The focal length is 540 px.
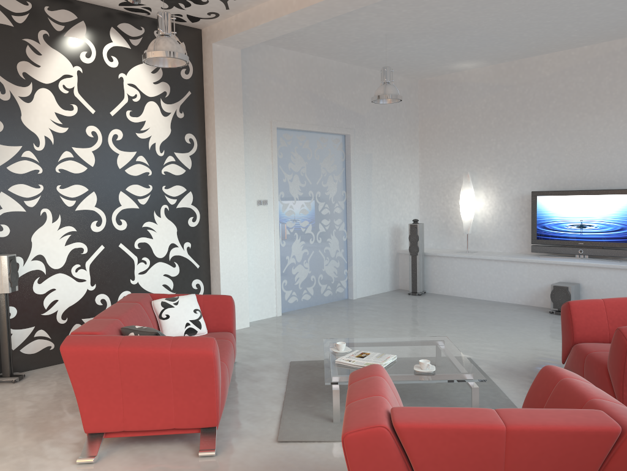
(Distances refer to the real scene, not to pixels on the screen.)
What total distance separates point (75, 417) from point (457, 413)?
3.03 meters

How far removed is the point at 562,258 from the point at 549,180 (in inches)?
46.0

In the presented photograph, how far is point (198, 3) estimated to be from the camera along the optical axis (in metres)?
5.43

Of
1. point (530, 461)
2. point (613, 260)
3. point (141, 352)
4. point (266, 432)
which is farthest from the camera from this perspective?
point (613, 260)

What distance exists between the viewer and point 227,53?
20.5 ft

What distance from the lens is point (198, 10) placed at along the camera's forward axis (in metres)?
5.60

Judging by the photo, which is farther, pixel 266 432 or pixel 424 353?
pixel 424 353

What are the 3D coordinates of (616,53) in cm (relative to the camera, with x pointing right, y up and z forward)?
(394, 237, 706)

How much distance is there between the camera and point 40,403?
166 inches

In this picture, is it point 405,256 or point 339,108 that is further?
point 405,256

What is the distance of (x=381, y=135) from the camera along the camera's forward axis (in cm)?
859

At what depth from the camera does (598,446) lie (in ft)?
6.14

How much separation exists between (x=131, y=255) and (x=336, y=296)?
11.0ft

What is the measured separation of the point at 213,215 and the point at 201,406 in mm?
3242

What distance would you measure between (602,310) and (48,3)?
5538 millimetres

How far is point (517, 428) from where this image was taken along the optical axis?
1.89 m

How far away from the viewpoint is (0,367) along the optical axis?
4.89m

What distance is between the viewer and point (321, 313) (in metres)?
7.31

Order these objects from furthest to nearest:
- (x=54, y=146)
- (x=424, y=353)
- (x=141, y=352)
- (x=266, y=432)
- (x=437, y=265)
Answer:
(x=437, y=265) > (x=54, y=146) > (x=424, y=353) > (x=266, y=432) > (x=141, y=352)

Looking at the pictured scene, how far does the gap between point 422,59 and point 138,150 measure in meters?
4.34

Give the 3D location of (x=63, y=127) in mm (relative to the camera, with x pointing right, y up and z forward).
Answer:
(-2395, 1035, 5198)

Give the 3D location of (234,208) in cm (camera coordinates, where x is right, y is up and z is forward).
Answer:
(-93, 31, 640)

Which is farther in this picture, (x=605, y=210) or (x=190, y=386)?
(x=605, y=210)
